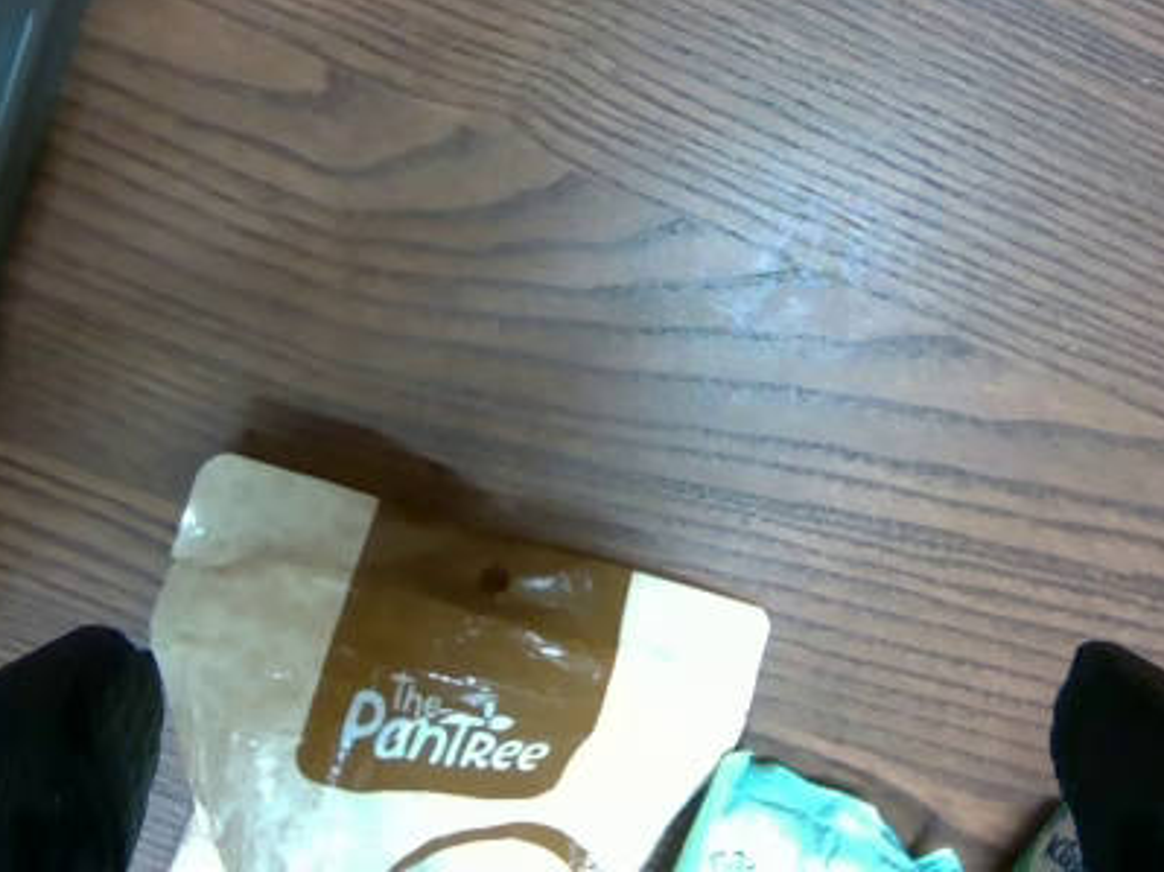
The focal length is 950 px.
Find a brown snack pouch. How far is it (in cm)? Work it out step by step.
Position in the image: (459, 695)
Endpoints: (152, 640), (691, 795)
Size in pixels = sqrt((691 - 152)^2 + (795 - 640)^2) = 561 px
Real size ≈ 14.3 cm
Distance = focal length * real size / size in pixels = 950 * 14.3 / 561 = 24.2 cm
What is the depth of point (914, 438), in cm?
26.2
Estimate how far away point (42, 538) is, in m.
0.250
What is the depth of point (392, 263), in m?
0.248
